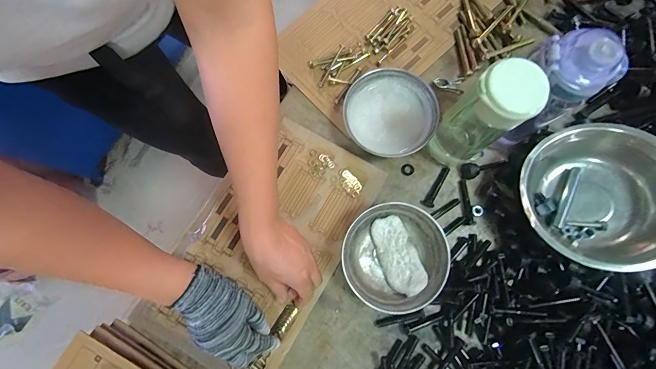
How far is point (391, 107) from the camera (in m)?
0.49
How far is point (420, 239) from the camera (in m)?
0.43
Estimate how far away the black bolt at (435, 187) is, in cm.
50.6
